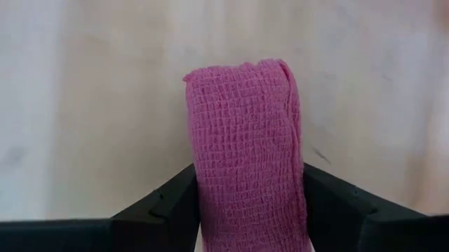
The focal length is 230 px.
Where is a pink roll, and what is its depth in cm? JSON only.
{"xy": [245, 154], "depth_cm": 8.5}
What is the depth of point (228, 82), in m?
0.086
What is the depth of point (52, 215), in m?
0.114
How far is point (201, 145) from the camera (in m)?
0.088
